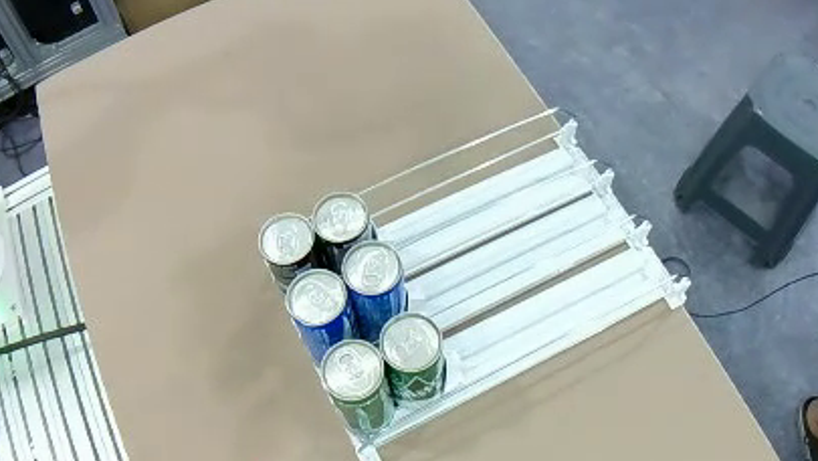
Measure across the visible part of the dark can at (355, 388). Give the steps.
Actual span ≈ 4.6 cm
Edges: (333, 400), (384, 374)
Span in the image = √((384 - 333)² + (400 - 374)²) = 57 px
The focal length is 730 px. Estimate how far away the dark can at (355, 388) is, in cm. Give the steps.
Distance from the camera = focal length × actual span / span in the image = 730 × 4.6 / 57 = 58.9 cm
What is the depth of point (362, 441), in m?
0.671
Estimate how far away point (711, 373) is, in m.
0.738
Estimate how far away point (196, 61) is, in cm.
87.3
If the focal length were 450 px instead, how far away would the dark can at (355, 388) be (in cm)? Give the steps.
Distance from the camera = focal length × actual span / span in the image = 450 × 4.6 / 57 = 36.3 cm
